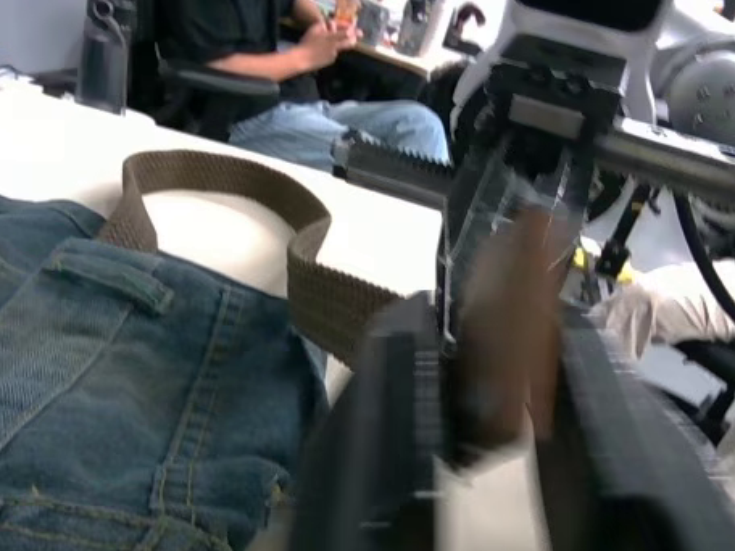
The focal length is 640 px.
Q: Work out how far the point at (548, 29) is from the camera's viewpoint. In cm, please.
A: 16.6cm
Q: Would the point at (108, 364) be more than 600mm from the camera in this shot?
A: No
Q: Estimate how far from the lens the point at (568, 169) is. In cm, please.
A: 14.8cm
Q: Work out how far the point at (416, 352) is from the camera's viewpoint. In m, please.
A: 0.076m
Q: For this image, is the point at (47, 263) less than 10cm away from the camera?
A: No
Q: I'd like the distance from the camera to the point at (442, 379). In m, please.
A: 0.073m
